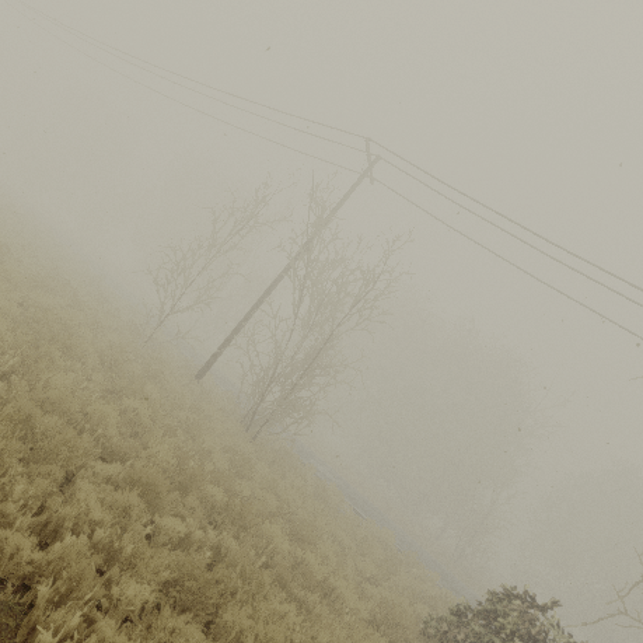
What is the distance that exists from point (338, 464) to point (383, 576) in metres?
19.5

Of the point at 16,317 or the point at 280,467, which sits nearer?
the point at 16,317

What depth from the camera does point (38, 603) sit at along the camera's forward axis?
3398 mm

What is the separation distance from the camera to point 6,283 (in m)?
9.89

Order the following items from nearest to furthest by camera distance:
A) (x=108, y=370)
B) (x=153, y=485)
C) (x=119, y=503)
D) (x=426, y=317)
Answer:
(x=119, y=503)
(x=153, y=485)
(x=108, y=370)
(x=426, y=317)

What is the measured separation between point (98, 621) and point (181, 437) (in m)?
6.47

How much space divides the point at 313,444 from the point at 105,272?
785 inches

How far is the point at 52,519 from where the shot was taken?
14.5 feet

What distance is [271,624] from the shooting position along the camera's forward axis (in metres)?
5.25

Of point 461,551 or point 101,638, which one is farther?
point 461,551

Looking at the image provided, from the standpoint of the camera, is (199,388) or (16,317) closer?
(16,317)

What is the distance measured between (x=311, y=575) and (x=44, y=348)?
6.22m

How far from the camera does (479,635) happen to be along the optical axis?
909cm

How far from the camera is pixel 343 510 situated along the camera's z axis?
18.2 m

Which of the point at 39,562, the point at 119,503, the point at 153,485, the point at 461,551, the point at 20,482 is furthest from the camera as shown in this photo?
the point at 461,551

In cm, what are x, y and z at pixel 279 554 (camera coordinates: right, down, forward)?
(-78, 416, 814)
